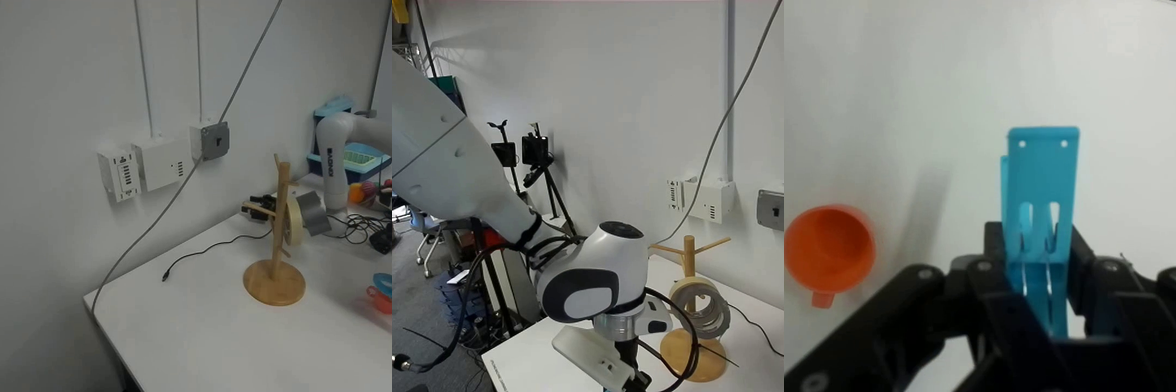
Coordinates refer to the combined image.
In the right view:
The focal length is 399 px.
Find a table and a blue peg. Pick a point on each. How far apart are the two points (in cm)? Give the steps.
Table: pixel (1173, 135), depth ~ 29.6 cm
Blue peg: pixel (1042, 174), depth ~ 13.7 cm
Offset in the image plane ~ 13.9 cm
Depth offset = 29.6 - 13.7 = 15.9 cm
Total distance = sqrt(offset in the image plane**2 + depth offset**2) = sqrt(13.9**2 + 15.9**2) = 21.1 cm
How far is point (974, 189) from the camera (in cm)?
29.4
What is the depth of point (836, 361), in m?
0.087
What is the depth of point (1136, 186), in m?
0.302
